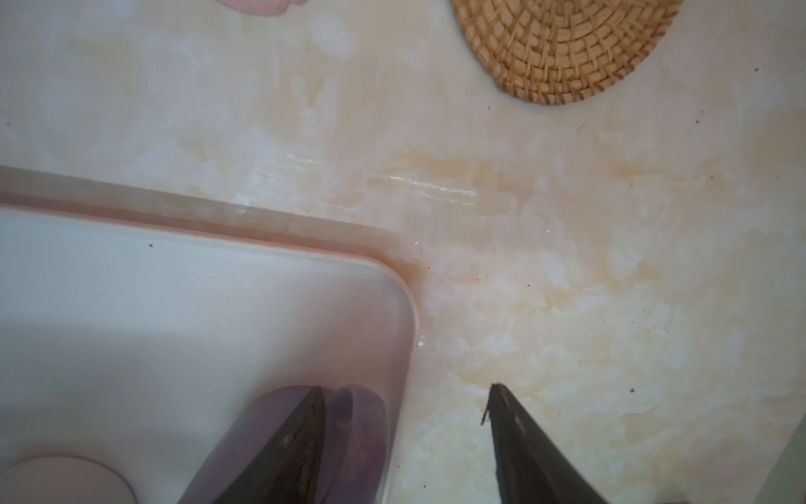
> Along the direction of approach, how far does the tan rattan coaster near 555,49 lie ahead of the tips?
8.5 cm from the fingertips.
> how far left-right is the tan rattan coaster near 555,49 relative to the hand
Close to 6.5 cm right.
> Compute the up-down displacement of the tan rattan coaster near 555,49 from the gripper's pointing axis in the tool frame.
Offset is 10.4 cm up.
